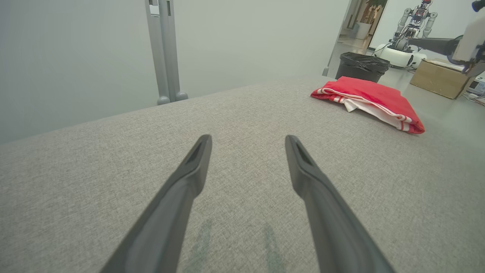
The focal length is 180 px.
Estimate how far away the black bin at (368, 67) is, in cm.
100.7
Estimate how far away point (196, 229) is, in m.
0.137
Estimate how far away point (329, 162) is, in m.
0.215
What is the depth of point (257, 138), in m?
0.238
